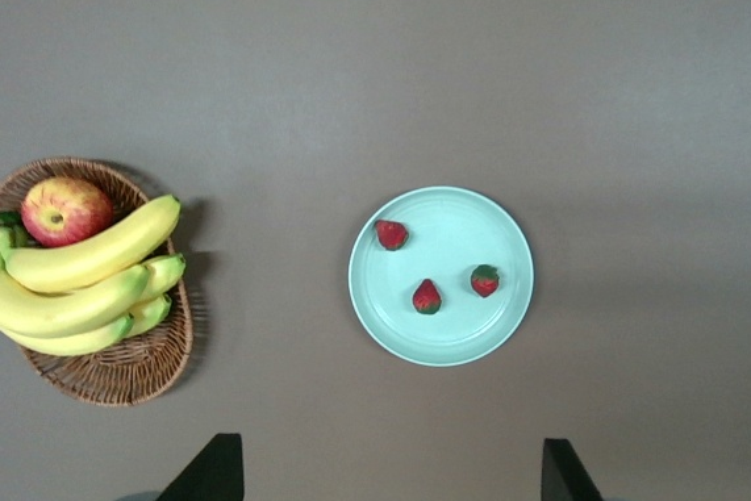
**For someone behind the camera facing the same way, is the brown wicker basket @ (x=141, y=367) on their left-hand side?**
yes

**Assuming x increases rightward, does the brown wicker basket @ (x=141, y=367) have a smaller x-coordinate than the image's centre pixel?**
yes

